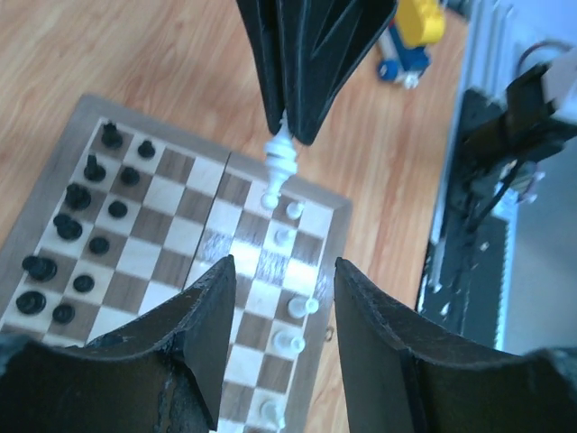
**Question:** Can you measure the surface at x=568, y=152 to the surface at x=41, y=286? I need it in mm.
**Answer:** They're about 735 millimetres apart.

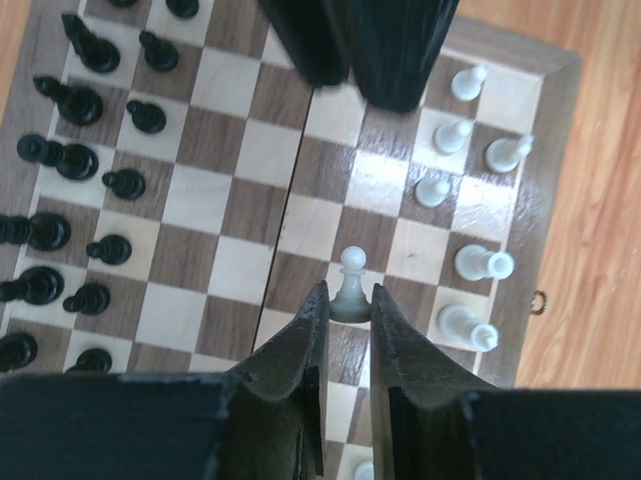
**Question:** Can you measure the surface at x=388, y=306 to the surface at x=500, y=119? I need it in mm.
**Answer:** They're about 160 millimetres apart.

